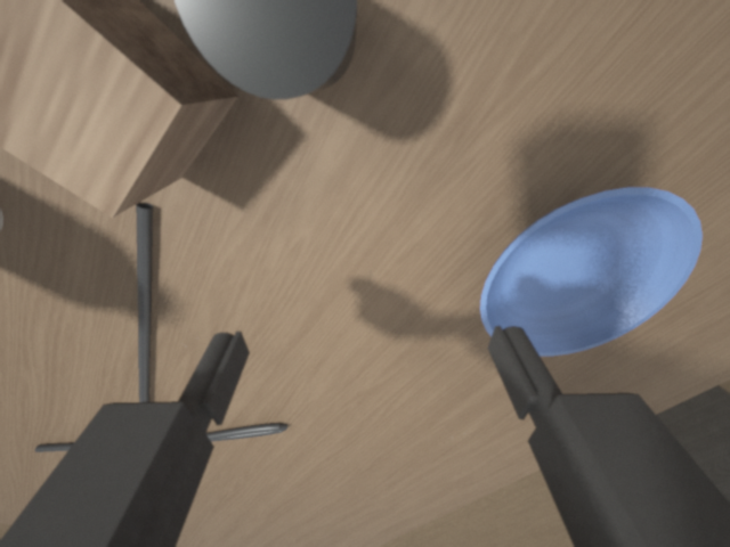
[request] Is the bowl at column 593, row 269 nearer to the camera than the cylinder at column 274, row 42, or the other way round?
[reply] The cylinder.
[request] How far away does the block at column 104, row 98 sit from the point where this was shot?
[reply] ~7.7 cm.
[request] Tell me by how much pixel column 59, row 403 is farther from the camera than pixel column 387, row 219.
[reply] ~8.0 cm.
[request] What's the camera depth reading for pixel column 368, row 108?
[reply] ~12.1 cm.
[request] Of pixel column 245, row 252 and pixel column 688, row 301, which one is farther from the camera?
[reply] Pixel column 688, row 301.
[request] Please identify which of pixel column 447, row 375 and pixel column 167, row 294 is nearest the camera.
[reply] Pixel column 167, row 294.
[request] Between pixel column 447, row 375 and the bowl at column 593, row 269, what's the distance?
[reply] ~12.0 cm.
